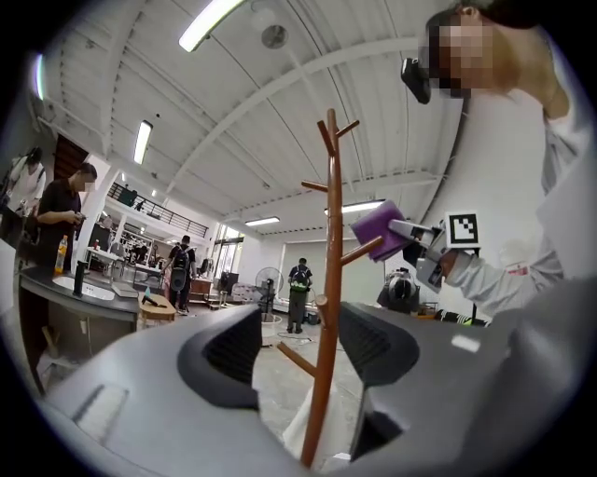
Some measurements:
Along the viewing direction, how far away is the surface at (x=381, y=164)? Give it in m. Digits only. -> 1.891
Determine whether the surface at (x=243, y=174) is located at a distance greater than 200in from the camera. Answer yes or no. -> No
